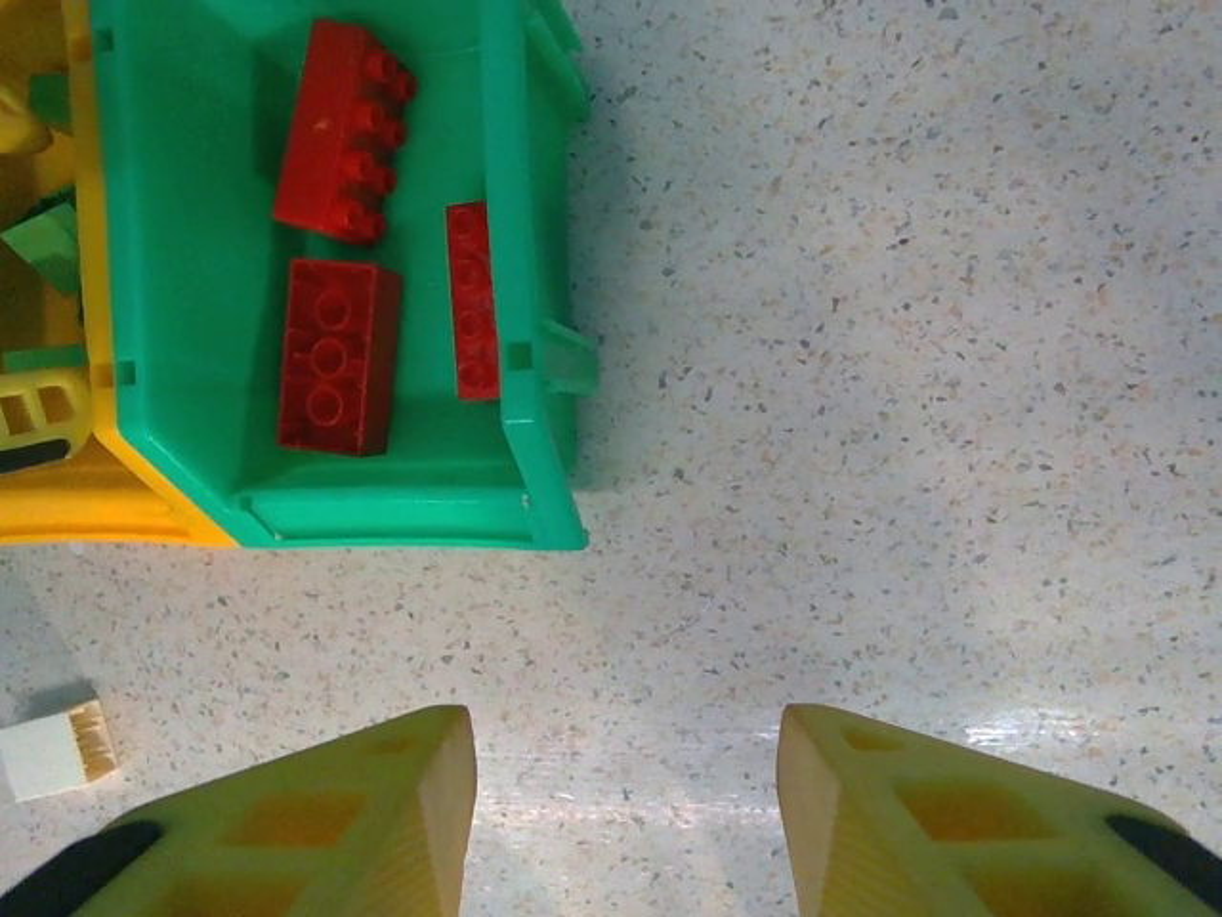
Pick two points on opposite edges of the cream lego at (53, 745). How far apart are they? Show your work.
True size ≈ 3.2 cm
Edge pixels: (44, 716), (68, 791)
Size in pixels = √((68 - 44)² + (791 - 716)²) = 79 px
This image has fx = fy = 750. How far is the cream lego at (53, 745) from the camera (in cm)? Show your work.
Depth = focal length × true size / size in pixels = 750 × 3.2 / 79 = 30.4 cm
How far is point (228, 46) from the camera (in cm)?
23.2
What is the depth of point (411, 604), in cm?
27.8
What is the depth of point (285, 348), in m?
0.252
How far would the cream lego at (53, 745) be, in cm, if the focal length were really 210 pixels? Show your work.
Depth = focal length × true size / size in pixels = 210 × 3.2 / 79 = 8.5 cm
